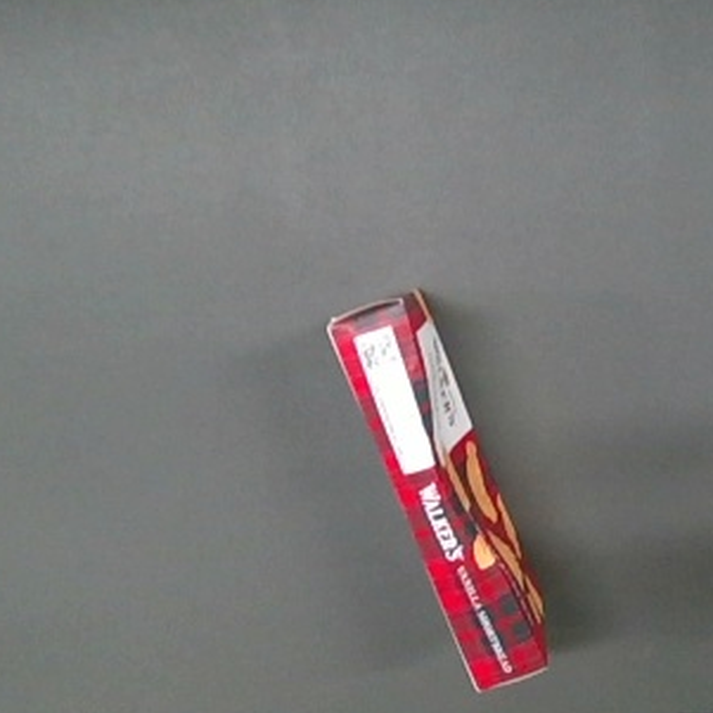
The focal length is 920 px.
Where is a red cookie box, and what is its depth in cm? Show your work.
Position in the image: (441, 491)
Edge pixels: (370, 303), (526, 677)
Size in pixels = sqrt((526 - 370)^2 + (677 - 303)^2) = 405 px
True size ≈ 21.8 cm
Distance = focal length * true size / size in pixels = 920 * 21.8 / 405 = 49.5 cm
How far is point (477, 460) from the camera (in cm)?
55.8
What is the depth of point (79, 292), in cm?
56.1
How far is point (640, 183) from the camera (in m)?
0.530
